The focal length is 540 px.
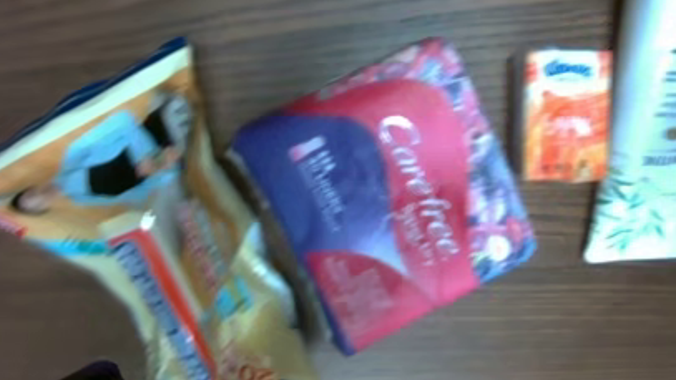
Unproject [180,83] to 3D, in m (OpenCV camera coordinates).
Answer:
(-0.071, -0.048, 0.257)

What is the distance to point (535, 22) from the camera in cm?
31.6

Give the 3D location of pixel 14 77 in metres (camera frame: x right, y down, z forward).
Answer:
(-0.173, -0.061, 0.313)

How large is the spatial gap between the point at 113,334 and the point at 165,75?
16.4 centimetres

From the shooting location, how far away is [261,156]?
0.268 meters

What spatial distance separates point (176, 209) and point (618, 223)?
0.832ft

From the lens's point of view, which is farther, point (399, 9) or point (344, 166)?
point (399, 9)

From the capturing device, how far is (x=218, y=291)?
10.77 inches

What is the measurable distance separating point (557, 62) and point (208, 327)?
0.764 ft

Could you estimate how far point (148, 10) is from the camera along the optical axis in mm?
311

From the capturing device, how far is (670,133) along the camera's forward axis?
296 millimetres

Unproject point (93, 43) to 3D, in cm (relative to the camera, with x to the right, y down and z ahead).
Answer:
(-13.2, -7.9, 31.2)

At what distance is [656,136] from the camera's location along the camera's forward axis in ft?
0.972

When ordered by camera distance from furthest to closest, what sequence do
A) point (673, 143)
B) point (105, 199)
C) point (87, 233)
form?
point (673, 143) > point (87, 233) > point (105, 199)

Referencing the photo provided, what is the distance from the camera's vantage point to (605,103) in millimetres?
295

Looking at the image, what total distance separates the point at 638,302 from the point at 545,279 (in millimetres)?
70

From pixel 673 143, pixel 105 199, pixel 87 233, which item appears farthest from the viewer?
pixel 673 143

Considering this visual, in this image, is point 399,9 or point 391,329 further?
point 399,9

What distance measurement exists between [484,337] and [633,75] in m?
0.185

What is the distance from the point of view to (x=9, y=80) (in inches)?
12.33

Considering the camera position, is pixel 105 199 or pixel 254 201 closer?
pixel 105 199

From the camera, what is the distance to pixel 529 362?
34.3cm

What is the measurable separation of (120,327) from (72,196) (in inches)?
4.49
